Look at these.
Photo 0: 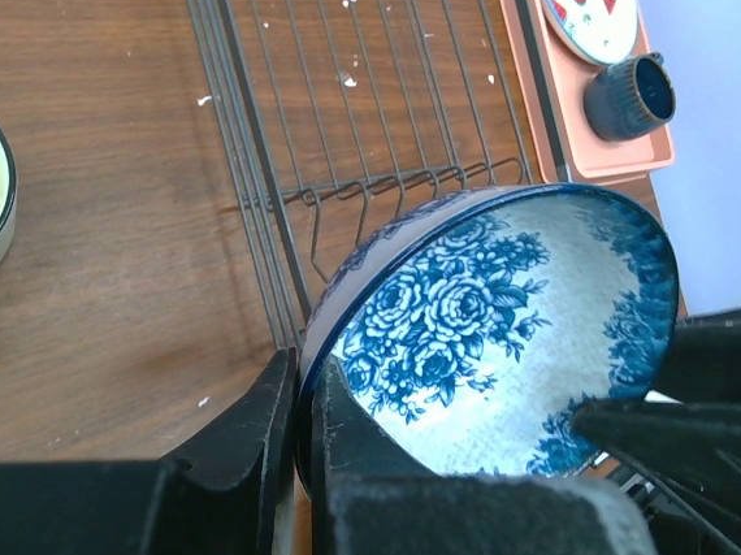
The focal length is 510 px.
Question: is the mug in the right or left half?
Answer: right

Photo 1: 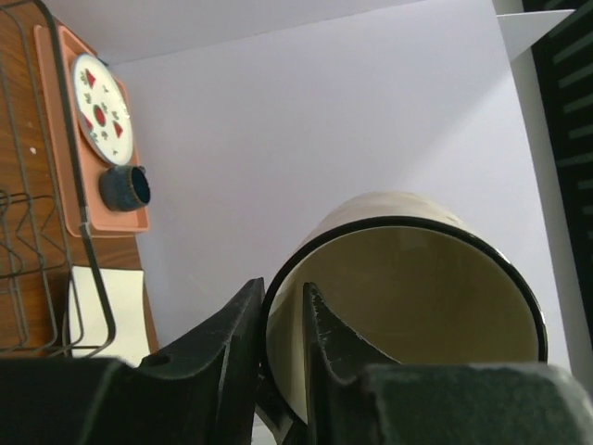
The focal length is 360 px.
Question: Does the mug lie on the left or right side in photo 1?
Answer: left

